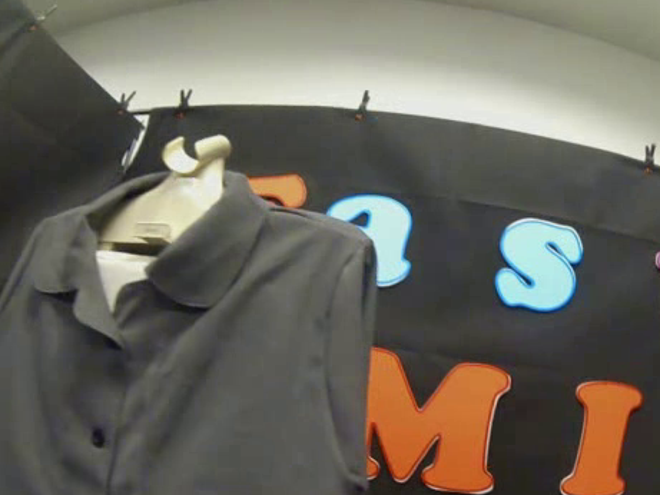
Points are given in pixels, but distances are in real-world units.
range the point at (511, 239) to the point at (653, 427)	66.5 cm
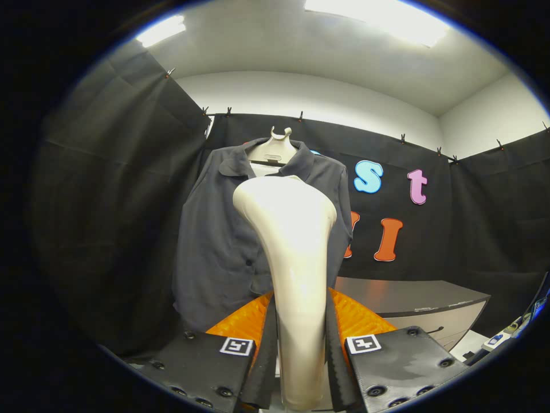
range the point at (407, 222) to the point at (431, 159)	75.7 cm
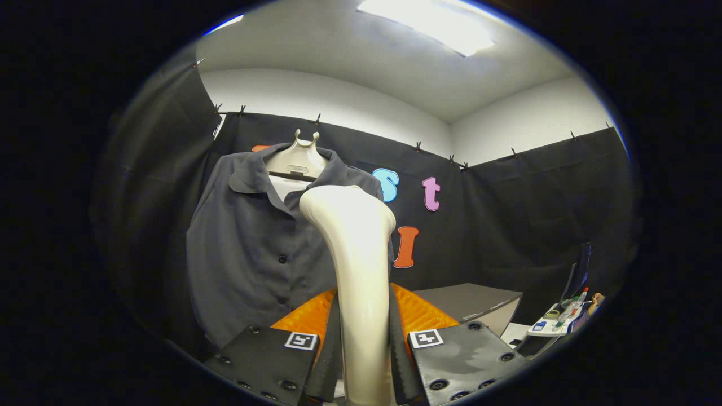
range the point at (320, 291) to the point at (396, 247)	95.3 cm
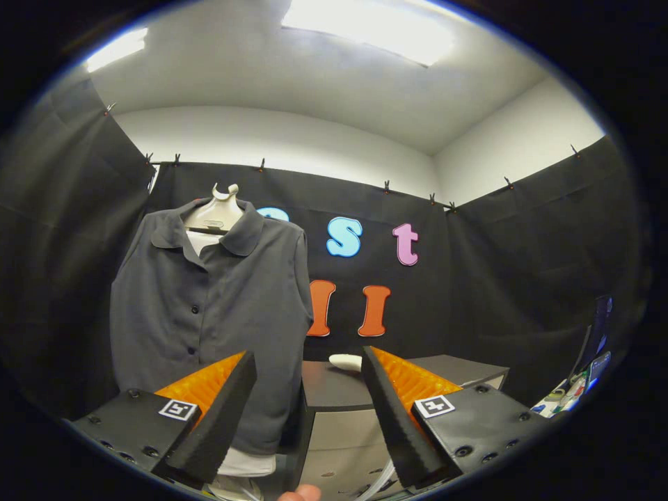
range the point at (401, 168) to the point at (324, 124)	110.5 cm
